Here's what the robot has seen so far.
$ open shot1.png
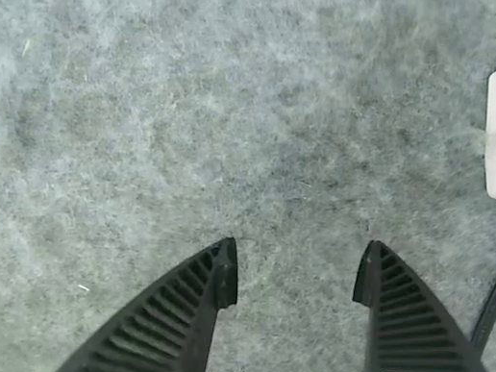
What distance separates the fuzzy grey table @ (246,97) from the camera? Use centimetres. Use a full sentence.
From the lens, the fuzzy grey table @ (246,97) is about 16.6 cm away.

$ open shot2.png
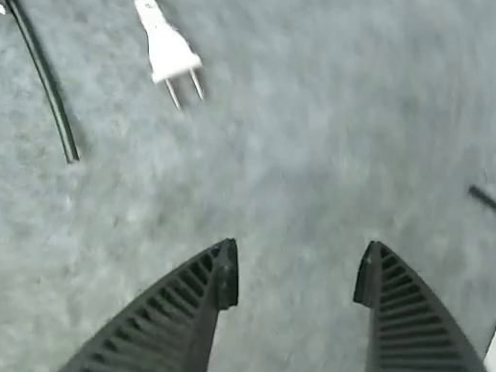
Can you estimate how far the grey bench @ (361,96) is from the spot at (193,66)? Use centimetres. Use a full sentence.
The distance from the spot at (193,66) to the grey bench @ (361,96) is 8.8 cm.

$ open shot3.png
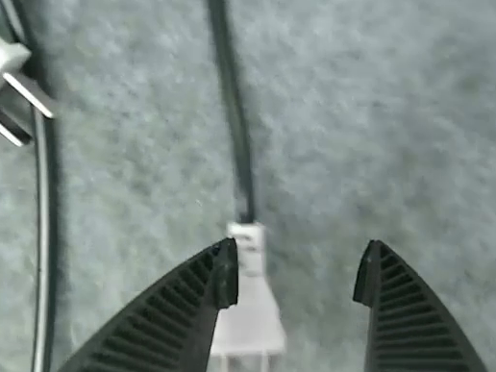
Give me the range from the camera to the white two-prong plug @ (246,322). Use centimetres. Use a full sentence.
From where the picture was taken, the white two-prong plug @ (246,322) is about 14.6 cm away.

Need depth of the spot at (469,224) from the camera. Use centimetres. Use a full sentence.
The spot at (469,224) has a depth from the camera of 15.7 cm.

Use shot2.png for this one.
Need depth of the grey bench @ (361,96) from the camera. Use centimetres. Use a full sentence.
The estimated depth of the grey bench @ (361,96) from the camera is 22.8 cm.

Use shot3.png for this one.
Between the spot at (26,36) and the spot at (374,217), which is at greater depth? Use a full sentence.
Of the spot at (26,36) and the spot at (374,217), the one with the larger depth is the spot at (374,217).

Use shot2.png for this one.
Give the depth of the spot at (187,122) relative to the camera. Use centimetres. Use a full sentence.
The distance between the lens and the spot at (187,122) is 21.7 cm.

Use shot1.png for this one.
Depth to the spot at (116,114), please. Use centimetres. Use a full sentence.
The distance between the lens and the spot at (116,114) is 16.8 cm.

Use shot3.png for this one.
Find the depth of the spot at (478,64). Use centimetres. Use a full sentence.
The scene depth at the spot at (478,64) is 15.1 cm.

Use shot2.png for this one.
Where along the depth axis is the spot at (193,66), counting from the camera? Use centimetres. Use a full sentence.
The distance from the camera to the spot at (193,66) is 21.9 cm.

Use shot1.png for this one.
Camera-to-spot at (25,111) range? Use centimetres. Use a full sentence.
The photo places the spot at (25,111) at a depth of 16.8 cm.

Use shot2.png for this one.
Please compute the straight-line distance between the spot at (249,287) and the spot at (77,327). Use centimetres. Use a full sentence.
The Euclidean distance from the spot at (249,287) to the spot at (77,327) measures 8.0 cm.

